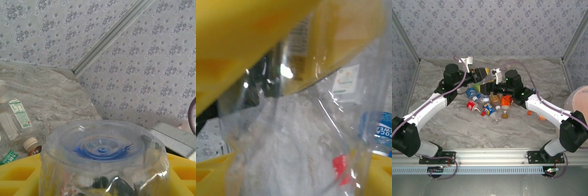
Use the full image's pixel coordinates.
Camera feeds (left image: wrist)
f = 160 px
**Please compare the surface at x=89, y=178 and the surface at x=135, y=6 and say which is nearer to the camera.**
surface at x=89, y=178

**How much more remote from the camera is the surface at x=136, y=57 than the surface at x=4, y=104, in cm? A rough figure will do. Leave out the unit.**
35

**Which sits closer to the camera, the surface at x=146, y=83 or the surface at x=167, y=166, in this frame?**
surface at x=167, y=166

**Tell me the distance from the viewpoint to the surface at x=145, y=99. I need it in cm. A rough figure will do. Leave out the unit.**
72

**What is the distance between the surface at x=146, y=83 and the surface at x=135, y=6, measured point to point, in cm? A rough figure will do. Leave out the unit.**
33

